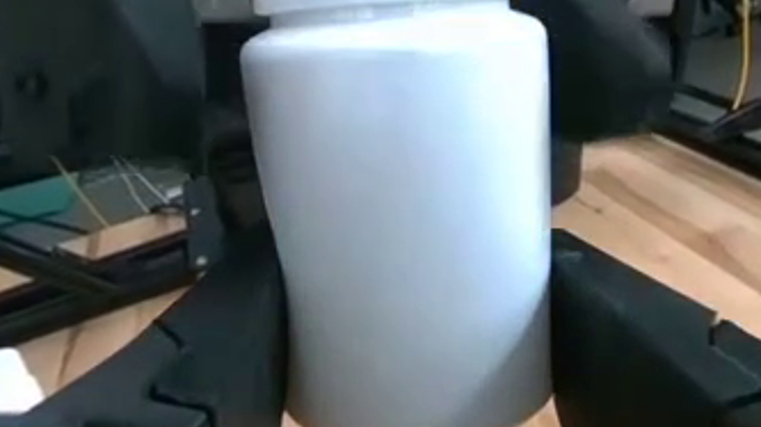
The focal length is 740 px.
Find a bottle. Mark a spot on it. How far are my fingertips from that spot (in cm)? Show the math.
Where the fingertips would meet: pixel (428, 252), depth ≈ 10.9 cm
Bottle: pixel (394, 151), depth ≈ 8.2 cm
Forward = object depth − fingertip depth = 8.2 − 10.9 = -2.7 cm
Right of the fingertips ≈ -0.6 cm
Down from the fingertips ≈ -1.6 cm
Straight-line distance = √(forward² + right² + down²) = √((-2.7)² + (-0.6)² + (-1.6)²) = 3.2 cm
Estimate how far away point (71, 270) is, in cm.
61.7
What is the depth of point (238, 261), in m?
0.092
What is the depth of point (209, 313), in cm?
7.7
